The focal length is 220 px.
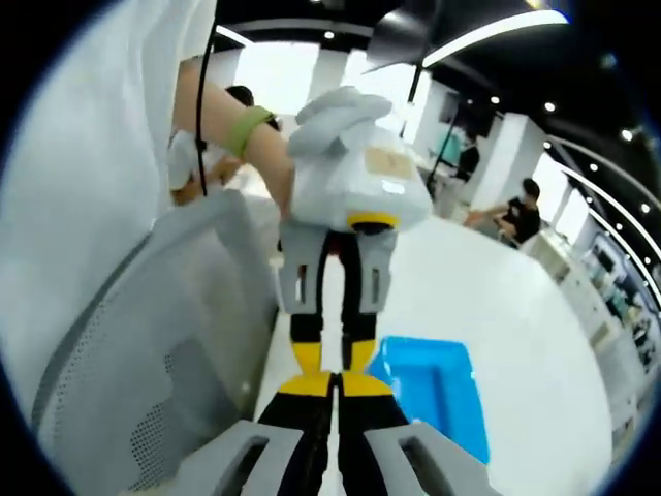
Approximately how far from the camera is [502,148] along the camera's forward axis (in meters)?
2.40

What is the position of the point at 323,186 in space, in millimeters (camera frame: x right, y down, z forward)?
(-4, -35, 93)

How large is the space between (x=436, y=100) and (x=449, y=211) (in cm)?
240.7

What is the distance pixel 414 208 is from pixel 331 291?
244 millimetres

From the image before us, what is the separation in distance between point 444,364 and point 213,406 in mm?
283

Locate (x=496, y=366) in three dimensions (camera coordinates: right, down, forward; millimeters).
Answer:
(282, 176, 272)

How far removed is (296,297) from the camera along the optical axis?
149 mm

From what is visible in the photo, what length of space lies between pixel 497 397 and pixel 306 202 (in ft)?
1.25

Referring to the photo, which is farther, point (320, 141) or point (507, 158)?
point (507, 158)

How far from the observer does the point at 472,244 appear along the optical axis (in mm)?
633

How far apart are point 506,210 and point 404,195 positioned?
88.86 inches

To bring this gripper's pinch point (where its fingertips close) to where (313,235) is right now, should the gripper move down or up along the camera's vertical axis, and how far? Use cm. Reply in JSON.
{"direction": "up", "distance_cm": 8.2}

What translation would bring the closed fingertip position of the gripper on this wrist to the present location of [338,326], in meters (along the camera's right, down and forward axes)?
(0.002, 0.020, 0.159)

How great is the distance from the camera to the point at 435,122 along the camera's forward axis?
2.93 meters

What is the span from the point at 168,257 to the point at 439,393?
13.24 inches

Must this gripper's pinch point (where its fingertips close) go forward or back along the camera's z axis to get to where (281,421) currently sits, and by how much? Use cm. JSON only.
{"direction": "back", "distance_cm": 6.7}

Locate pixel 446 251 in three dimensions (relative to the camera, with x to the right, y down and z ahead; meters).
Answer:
(0.303, -0.035, 0.534)

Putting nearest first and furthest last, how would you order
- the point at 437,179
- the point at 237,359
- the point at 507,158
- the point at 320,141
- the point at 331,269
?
the point at 320,141, the point at 237,359, the point at 331,269, the point at 437,179, the point at 507,158

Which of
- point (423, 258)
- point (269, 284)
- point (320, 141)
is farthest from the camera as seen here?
point (423, 258)

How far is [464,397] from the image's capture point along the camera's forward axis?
0.19 metres

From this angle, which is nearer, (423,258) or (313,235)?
(313,235)

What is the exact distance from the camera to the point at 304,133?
9.2 centimetres

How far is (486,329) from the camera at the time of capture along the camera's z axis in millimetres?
339

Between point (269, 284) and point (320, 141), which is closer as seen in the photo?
point (320, 141)

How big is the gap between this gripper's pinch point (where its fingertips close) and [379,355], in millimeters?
109

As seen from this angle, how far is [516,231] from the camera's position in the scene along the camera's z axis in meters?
1.47

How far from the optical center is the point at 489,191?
9.453ft
